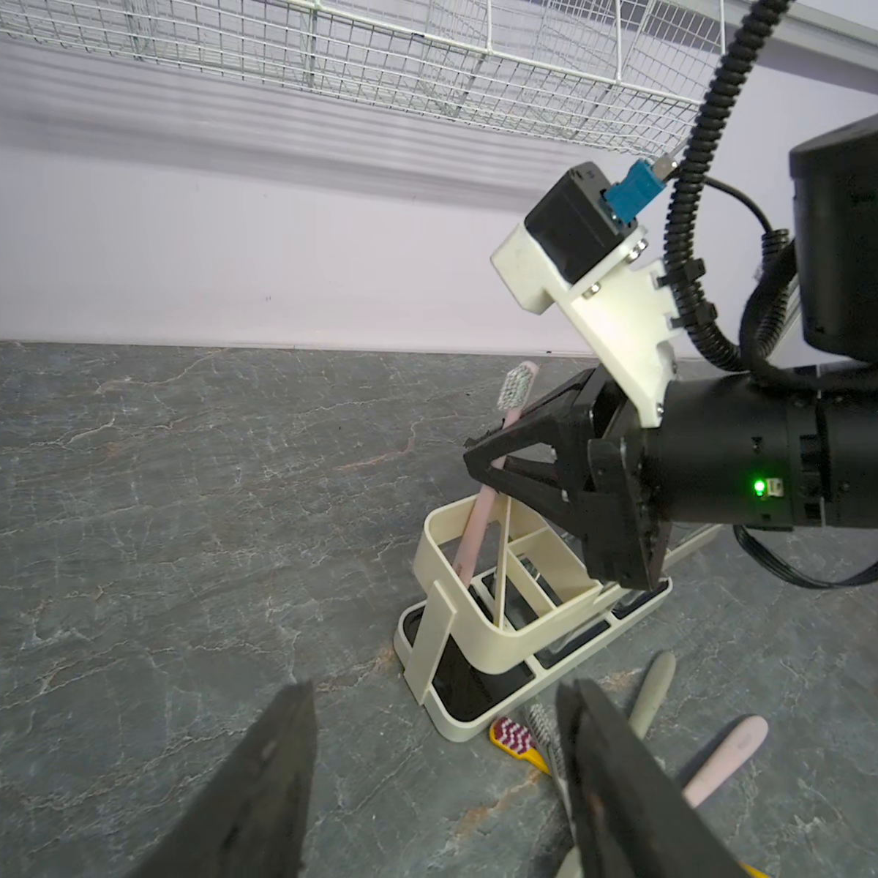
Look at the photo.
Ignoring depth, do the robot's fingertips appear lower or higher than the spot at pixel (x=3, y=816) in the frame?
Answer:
Higher
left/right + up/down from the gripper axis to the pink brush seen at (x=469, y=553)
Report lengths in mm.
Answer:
Right: 22 millimeters; down: 91 millimeters
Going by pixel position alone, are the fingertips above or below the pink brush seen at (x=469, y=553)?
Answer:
Below
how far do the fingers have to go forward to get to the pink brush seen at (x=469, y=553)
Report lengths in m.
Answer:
Roughly 0.153 meters
